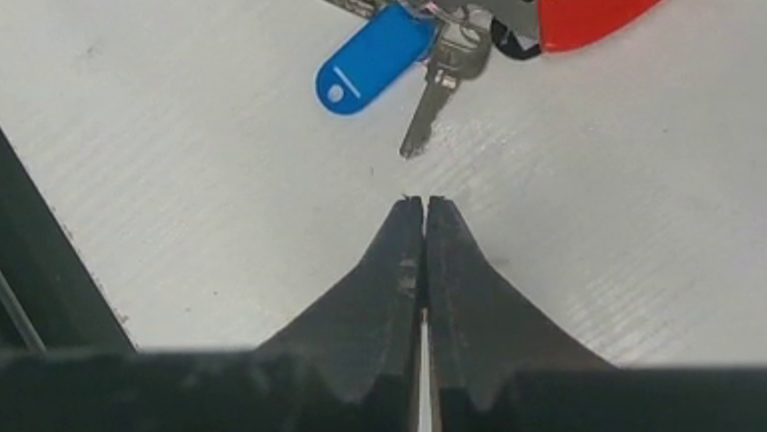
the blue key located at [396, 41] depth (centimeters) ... 27.3
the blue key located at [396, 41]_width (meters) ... 0.022
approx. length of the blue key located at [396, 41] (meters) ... 0.045
